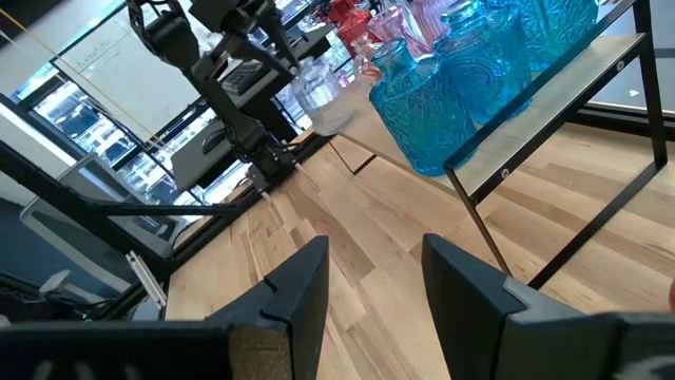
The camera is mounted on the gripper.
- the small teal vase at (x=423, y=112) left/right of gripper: right
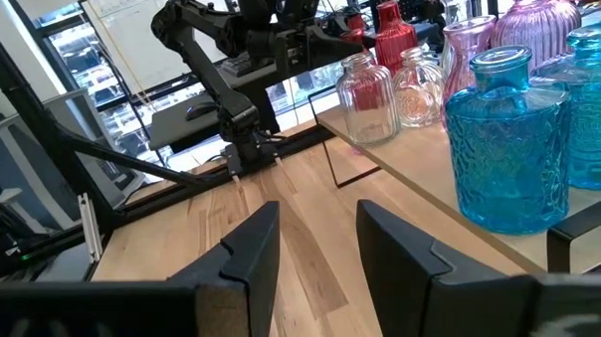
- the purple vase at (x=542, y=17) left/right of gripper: right
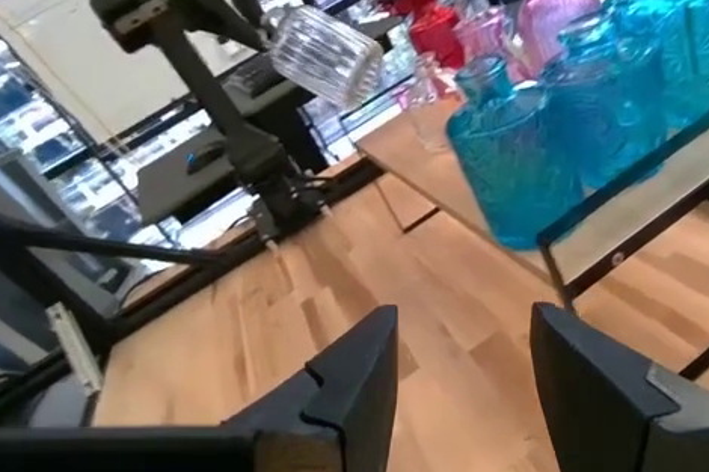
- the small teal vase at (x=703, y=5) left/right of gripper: right
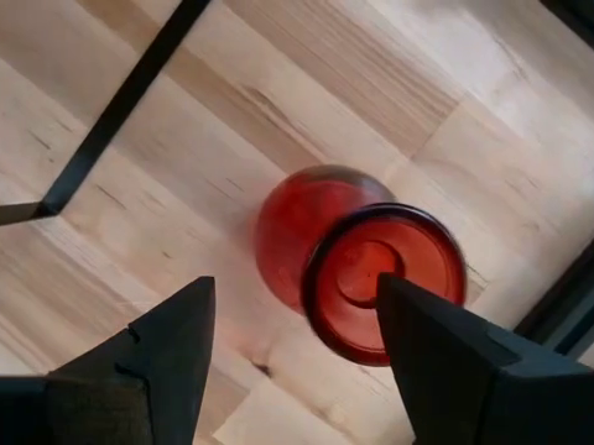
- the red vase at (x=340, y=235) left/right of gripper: right
